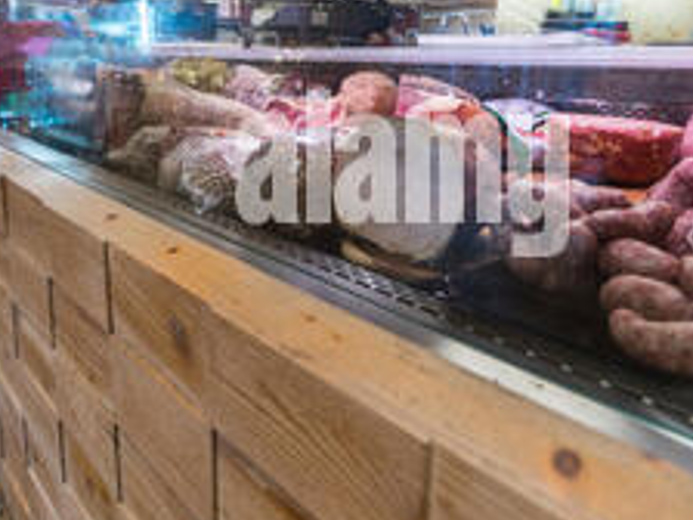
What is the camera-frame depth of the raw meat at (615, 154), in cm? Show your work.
Opposite edges: (548, 127), (683, 142)
Actual size across the view ≈ 19.3 cm
Apparent size = √((683 − 548)² + (142 − 127)²) = 136 px
Focal length ≈ 580 px
Depth = focal length × actual size ÷ apparent size = 580 × 19.3 ÷ 136 = 82.3 cm
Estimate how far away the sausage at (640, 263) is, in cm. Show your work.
Opposite edges: (598, 255), (680, 263)
Actual size across the view ≈ 6.8 cm
Apparent size = √((680 − 598)² + (263 − 255)²) = 82 px
Depth = focal length × actual size ÷ apparent size = 580 × 6.8 ÷ 82 = 48.1 cm
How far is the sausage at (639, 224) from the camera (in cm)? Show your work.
Opposite edges: (586, 220), (674, 220)
Actual size across the view ≈ 7.9 cm
Apparent size = 674 − 586 = 88 px
Depth = focal length × actual size ÷ apparent size = 580 × 7.9 ÷ 88 = 52.1 cm
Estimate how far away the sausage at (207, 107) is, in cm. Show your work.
Opposite edges: (142, 98), (271, 123)
Actual size across the view ≈ 23.8 cm
Apparent size = √((271 − 142)² + (123 − 98)²) = 131 px
Depth = focal length × actual size ÷ apparent size = 580 × 23.8 ÷ 131 = 105.4 cm
